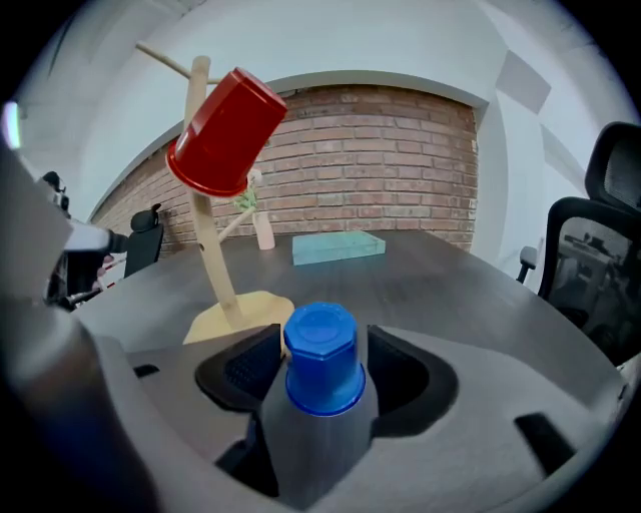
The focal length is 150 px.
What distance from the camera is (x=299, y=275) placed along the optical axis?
32.6 centimetres

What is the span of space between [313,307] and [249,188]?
1.580 feet

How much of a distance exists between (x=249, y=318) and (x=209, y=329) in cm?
5.8

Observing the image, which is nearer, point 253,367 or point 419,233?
point 253,367

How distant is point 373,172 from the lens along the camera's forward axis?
23.43 inches

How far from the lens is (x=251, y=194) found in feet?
1.487

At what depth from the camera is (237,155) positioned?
94 millimetres

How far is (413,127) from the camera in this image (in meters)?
0.498

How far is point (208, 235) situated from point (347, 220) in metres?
0.608

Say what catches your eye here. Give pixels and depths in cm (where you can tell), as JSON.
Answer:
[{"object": "blue cup", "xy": [323, 351], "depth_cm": 7.4}, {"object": "red cup", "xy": [225, 129]}]

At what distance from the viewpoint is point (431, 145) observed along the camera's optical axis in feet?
1.681

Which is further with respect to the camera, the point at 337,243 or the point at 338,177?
the point at 338,177

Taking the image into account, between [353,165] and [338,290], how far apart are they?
565 millimetres

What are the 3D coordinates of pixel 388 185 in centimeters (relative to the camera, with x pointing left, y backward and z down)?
(-29.9, -60.5, -29.3)

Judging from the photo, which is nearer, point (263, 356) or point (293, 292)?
point (263, 356)

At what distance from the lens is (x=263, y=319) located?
18.5 cm

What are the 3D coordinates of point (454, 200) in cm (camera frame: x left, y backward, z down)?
(-65.6, -57.6, -25.0)

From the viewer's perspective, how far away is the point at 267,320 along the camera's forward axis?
0.602 feet
